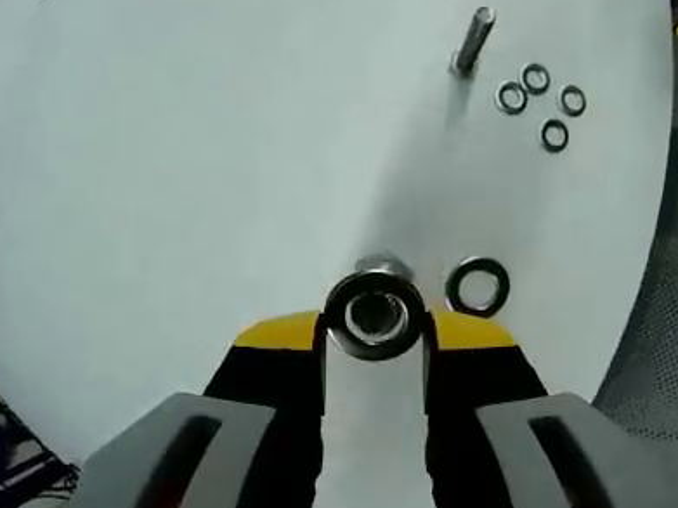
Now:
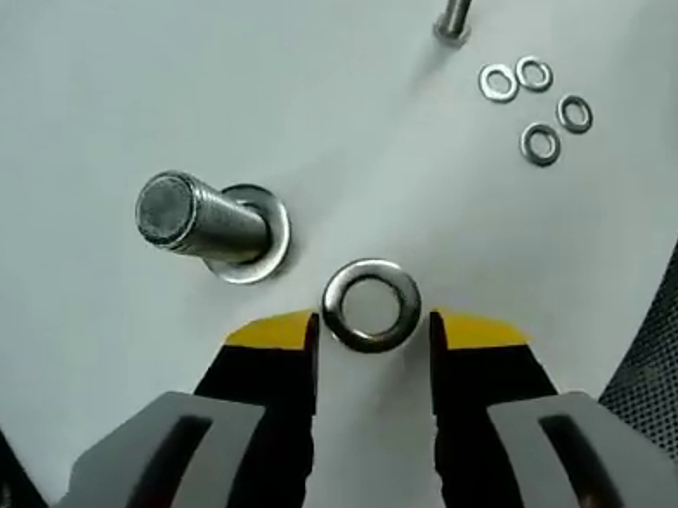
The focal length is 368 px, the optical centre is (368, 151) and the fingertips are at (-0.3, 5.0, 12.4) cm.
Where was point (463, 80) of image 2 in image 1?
[483, 103]
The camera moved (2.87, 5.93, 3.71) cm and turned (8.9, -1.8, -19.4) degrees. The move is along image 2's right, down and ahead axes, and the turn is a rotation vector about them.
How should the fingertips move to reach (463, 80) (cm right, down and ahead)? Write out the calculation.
Match in image 1: (483, 103)
Lens distortion: small
Without the rotation = (483, 103) rotated by (-8.9, 1.8, 19.4) degrees = (496, 202)
Disparity in y = 202 - 80 = 122 px
Pixels from centre = 202 - 151 = 51 px
Depth = (focal length · move down - pixels from centre · move ahead) / disparity = (368 · 5.93 - 51 · 3.71) / 122 = (2182.24 - 189.21) / 122 = 1993.03 / 122 = 16.3 cm
Right of the camera ≈ 4.4 cm
Down from the camera ≈ -3.2 cm
From the fingertips = (right, down, depth) - fingertips = (4.4, -3.2, 16.3) - (-0.3, 5.0, 12.4) = (4.7, -8.2, 3.9) cm
Would closing now pinch that exact spot? no
